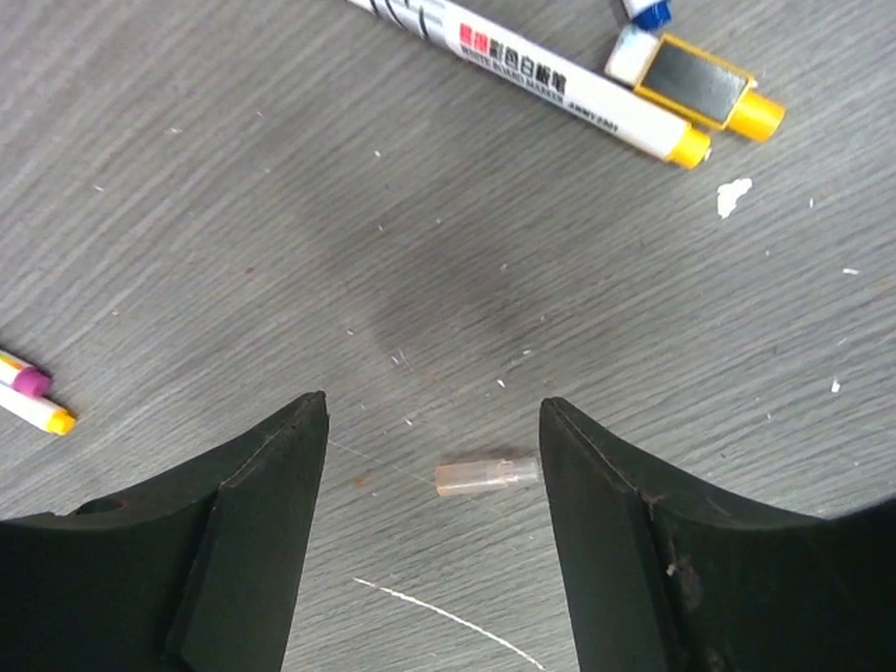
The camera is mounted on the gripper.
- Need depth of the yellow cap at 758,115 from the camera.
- approximately 129mm
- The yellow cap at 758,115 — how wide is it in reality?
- approximately 11mm
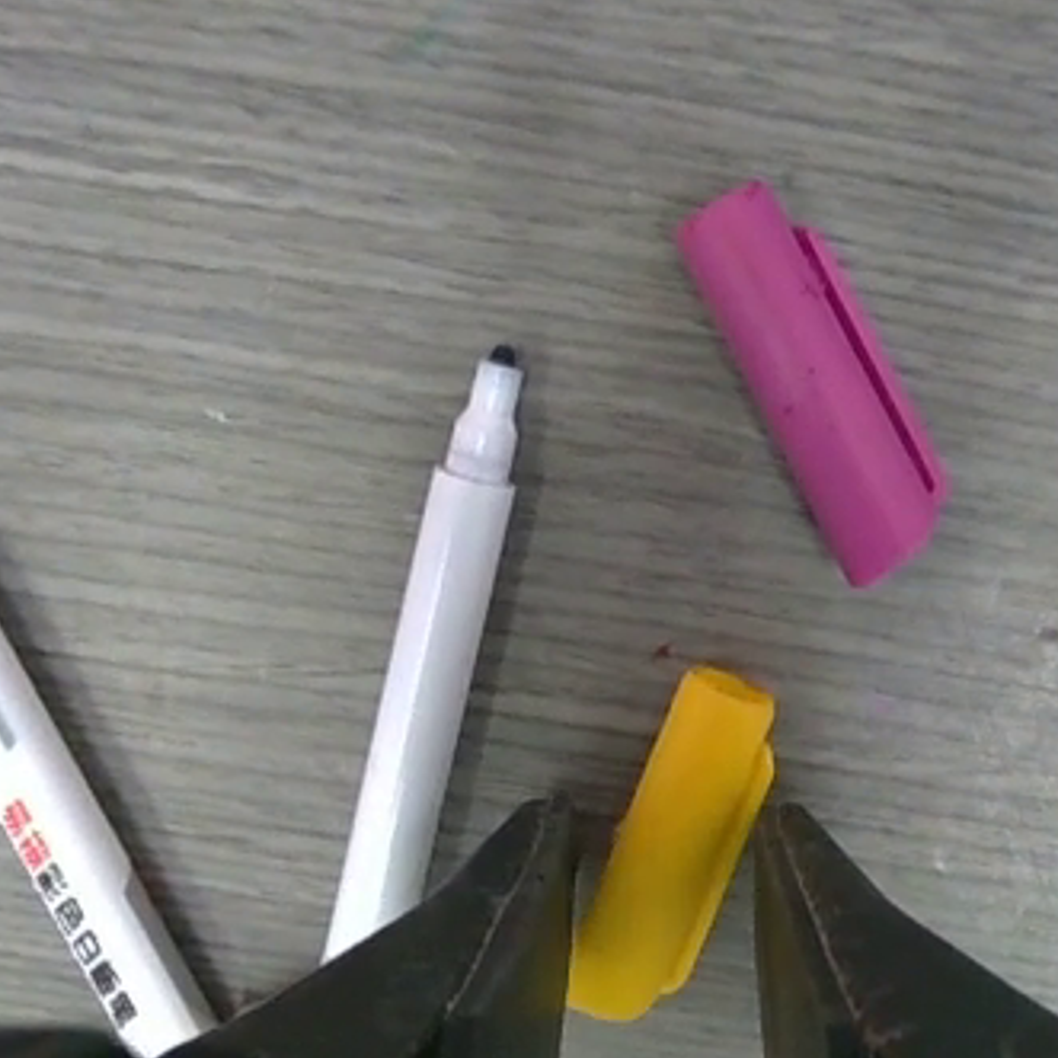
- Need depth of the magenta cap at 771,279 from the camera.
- approximately 126mm
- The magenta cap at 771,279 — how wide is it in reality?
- approximately 14mm
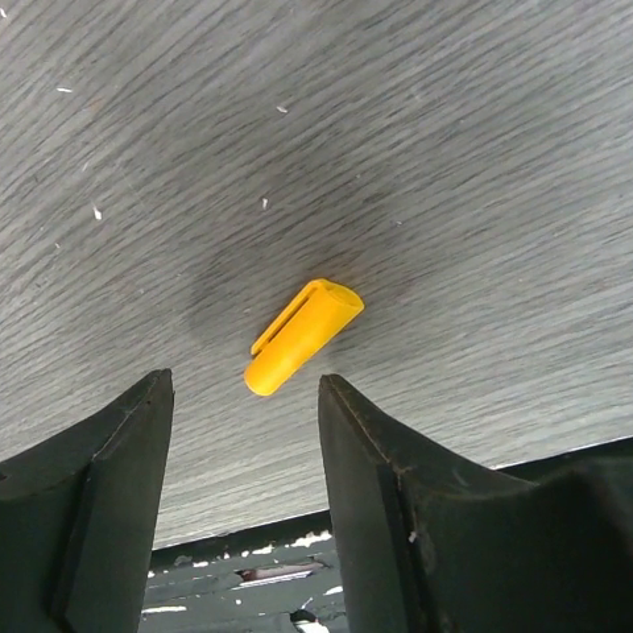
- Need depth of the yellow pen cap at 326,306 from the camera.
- approximately 136mm
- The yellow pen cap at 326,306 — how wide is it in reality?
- approximately 15mm
